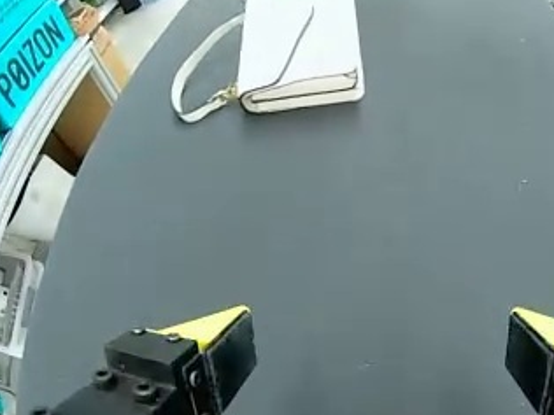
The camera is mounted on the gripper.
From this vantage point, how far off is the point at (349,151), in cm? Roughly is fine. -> Around 35 centimeters
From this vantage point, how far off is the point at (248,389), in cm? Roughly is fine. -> Around 26 centimeters
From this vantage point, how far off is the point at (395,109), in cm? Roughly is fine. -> Around 36 centimeters
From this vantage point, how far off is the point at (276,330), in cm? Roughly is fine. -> Around 28 centimeters
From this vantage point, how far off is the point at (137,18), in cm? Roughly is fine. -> Around 288 centimeters
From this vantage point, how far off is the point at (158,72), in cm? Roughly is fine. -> Around 56 centimeters
